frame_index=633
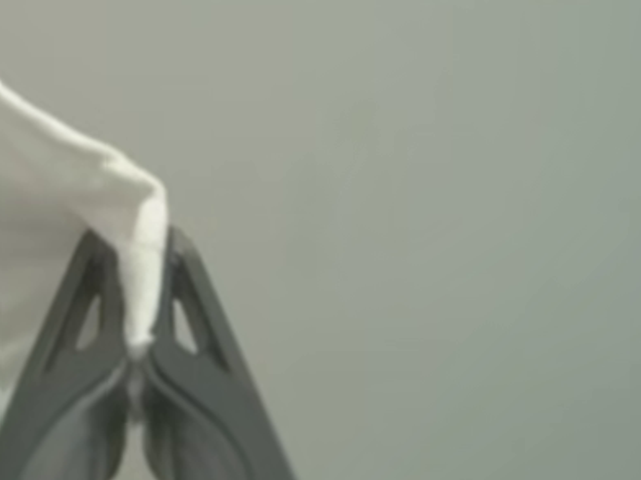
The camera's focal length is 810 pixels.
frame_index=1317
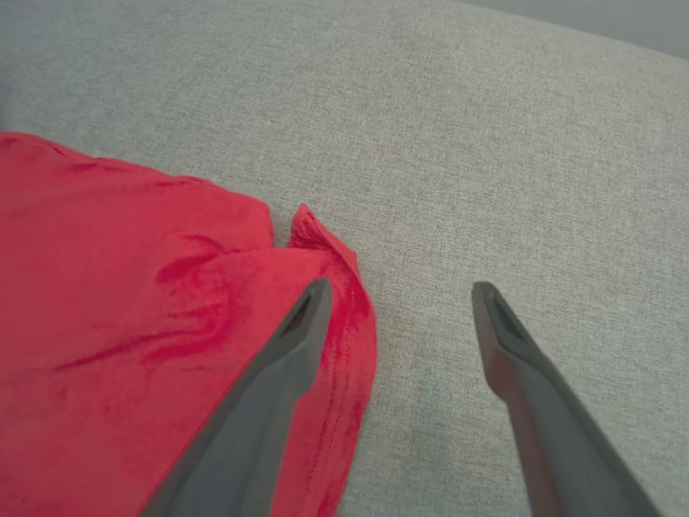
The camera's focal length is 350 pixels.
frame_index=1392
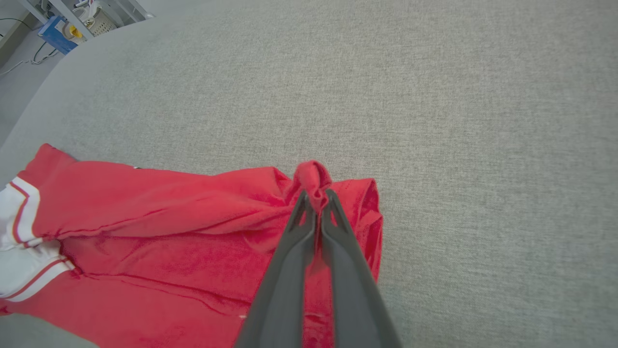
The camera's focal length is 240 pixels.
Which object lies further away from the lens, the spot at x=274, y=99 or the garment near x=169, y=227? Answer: spot at x=274, y=99
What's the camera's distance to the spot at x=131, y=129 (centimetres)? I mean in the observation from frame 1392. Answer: 25.3
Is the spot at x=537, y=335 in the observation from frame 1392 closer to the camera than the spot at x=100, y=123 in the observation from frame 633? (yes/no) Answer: Yes
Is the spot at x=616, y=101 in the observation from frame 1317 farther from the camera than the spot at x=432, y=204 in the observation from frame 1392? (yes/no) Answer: Yes
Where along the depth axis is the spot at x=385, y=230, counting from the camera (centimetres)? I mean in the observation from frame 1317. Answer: 18.0
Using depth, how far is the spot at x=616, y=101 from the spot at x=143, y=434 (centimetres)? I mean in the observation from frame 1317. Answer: 31.3
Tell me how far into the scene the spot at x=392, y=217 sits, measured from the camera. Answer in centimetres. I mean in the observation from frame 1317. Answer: 18.2
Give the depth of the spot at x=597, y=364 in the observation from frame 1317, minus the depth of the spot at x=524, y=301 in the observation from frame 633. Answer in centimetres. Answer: -29.5
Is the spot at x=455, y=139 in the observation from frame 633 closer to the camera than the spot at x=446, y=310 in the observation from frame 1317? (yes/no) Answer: No
